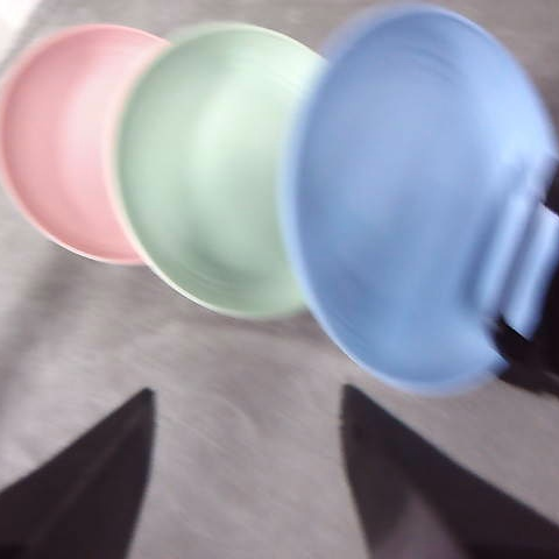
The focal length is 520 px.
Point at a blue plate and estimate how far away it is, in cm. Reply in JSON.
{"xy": [423, 157], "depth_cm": 30.0}
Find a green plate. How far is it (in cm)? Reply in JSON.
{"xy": [210, 111], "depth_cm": 36.7}
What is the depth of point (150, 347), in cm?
45.6
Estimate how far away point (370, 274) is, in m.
0.288
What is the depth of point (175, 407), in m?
0.420
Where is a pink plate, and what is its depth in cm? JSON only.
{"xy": [61, 99], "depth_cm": 44.4}
